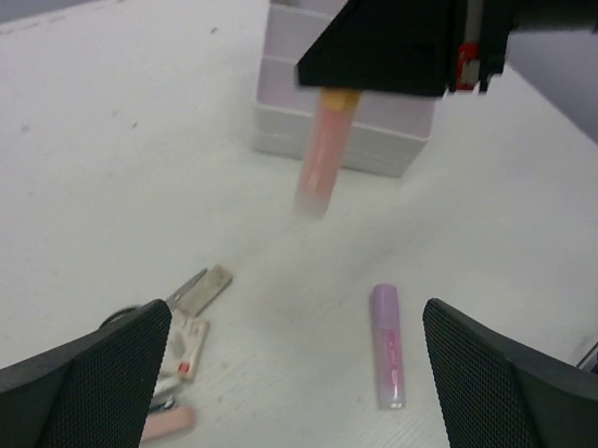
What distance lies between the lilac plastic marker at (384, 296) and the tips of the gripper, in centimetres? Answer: 28.4 centimetres
